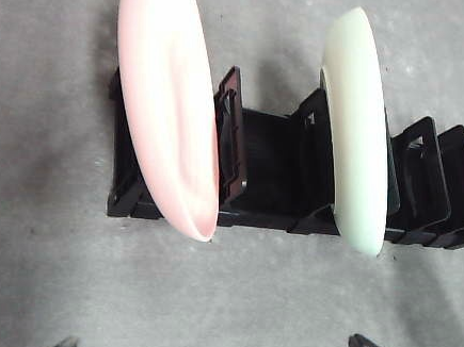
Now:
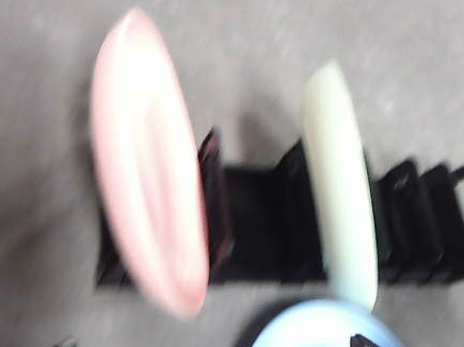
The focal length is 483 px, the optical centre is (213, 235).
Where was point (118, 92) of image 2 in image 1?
[147, 0]
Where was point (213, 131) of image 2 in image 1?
[234, 70]
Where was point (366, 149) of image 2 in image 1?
[383, 109]
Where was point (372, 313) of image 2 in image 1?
[375, 267]
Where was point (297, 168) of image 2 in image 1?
[314, 115]
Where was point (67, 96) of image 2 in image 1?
[89, 25]
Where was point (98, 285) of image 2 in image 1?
[112, 209]
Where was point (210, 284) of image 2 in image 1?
[219, 223]
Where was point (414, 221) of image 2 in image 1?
[425, 181]
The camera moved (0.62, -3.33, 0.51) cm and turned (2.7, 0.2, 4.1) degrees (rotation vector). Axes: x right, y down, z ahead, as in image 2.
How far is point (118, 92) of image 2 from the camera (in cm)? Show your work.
In image 1: (147, 0)
Lens distortion: small
Without the rotation = (147, 0) rotated by (-2.7, -0.2, -4.1) degrees = (131, 33)
Parallax in y = 33 − 92 = -59 px
Pixels from centre = 33 − 235 = -202 px
Depth = (focal length × move down − pixels from centre × move ahead) ÷ parallax = (483 × (-3.33) − (-202) × 0.51) ÷ (-59) = (-1608.39 − (-103.02)) ÷ (-59) = -1505.37 ÷ (-59) = 25.5 cm
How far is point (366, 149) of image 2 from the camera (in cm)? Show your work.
In image 1: (383, 109)
Lens distortion: small
Without the rotation = (383, 109) rotated by (-2.7, -0.2, -4.1) degrees = (371, 122)
Parallax in y = 122 − 149 = -27 px
Pixels from centre = 122 − 235 = -113 px
Depth = (focal length × move down − pixels from centre × move ahead) ÷ parallax = (483 × (-3.33) − (-113) × 0.51) ÷ (-27) = (-1608.39 − (-57.63)) ÷ (-27) = -1550.76 ÷ (-27) = 57.4 cm
